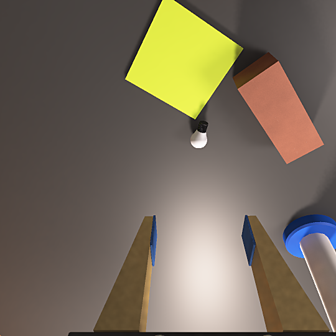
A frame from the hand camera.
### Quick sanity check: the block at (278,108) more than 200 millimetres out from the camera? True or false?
true

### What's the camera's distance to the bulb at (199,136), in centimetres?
It's 34.5 centimetres away.

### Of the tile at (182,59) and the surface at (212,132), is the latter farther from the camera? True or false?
true

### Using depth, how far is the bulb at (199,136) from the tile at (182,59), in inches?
About 3.7 inches apart.

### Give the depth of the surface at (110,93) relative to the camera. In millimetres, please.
I'd estimate 341 millimetres.

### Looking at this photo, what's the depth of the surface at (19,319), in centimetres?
It's 69.2 centimetres away.

